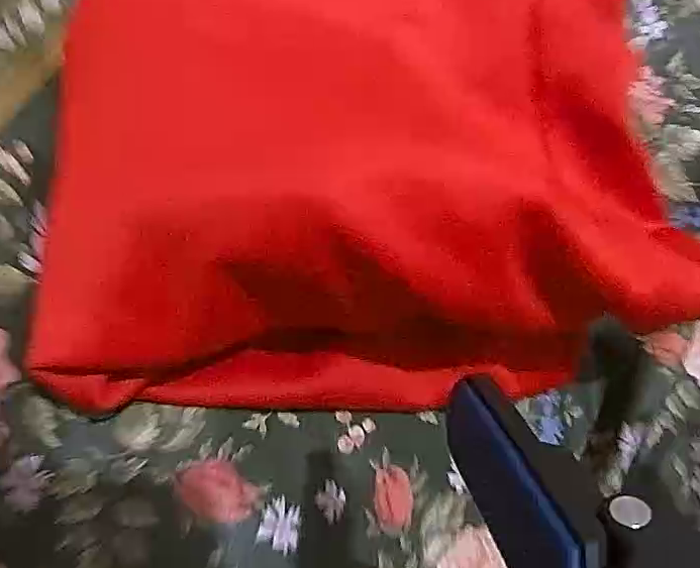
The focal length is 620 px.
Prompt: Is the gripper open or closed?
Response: It appears to be open.

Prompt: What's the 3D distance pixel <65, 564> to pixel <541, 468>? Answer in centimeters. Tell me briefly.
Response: The Euclidean distance from pixel <65, 564> to pixel <541, 468> measures 11.6 cm.

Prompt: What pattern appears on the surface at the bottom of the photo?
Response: The surface has a floral pattern of flowers and leaves on a dark background.

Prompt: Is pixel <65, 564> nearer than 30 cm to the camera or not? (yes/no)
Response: Yes

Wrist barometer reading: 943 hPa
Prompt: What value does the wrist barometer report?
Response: The wrist barometer reports 943 hPa.

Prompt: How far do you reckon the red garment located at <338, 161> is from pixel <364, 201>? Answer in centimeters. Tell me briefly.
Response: Taking depth into account, the red garment located at <338, 161> and pixel <364, 201> are 1.4 cm apart.

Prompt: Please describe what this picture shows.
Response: The picture shows a piece of red fabric lying on a dark floral-patterned surface, with part of a black and blue gripper visible at the lower right.

